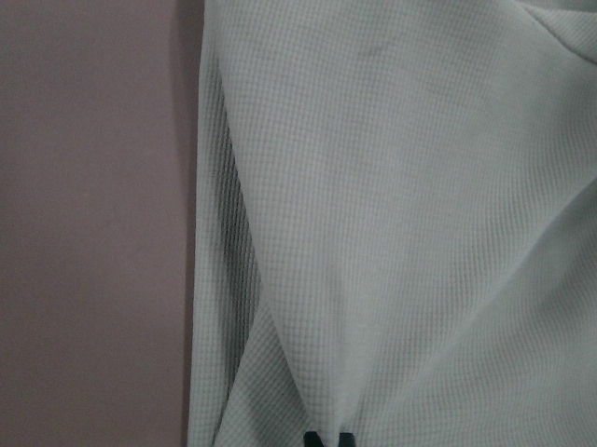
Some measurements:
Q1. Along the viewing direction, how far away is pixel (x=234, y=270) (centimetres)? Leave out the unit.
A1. 17.6

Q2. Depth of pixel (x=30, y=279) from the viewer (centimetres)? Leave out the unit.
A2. 16.1

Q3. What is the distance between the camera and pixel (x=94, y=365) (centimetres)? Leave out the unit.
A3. 16.1

